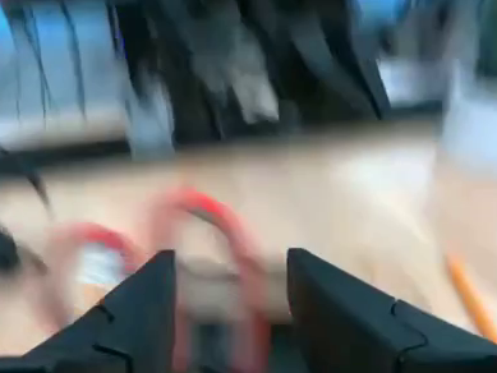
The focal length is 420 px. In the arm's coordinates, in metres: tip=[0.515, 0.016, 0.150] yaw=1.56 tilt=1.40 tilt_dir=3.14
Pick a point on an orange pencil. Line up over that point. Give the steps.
Orange pencil: at (472, 300)
Where the gripper would land: below the picture
Offset right in the picture: about 0.172 m
Offset up in the picture: about 0.119 m
Picture right, in the arm's axes = (cos(yaw), sin(yaw)) = (cos(1.56), sin(1.56)) = (0.011, 1.000)
Picture up, in the arm's axes = (-sin(yaw), cos(yaw)) = (-1.000, 0.011)
Move = offset right * picture right + offset up * picture up = 0.172 * (0.011, 1.000) + 0.119 * (-1.000, 0.011) = (-0.117, 0.173) m
New position = tip + move = (0.515, 0.016) + (-0.117, 0.173) = (0.398, 0.189) m
Length of the move = sqrt((-0.117)^2 + 0.173^2) = 0.209 m
Lined up before the move (within 0.02 m)? 0.209 >= 0.02, so no
